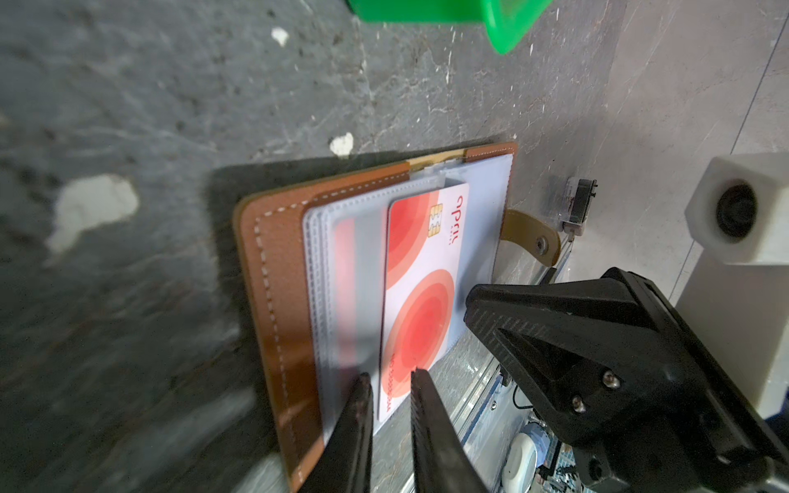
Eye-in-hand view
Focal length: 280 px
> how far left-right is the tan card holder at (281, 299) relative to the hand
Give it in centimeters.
2.6 cm to the left
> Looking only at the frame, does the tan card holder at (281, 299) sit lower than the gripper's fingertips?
no
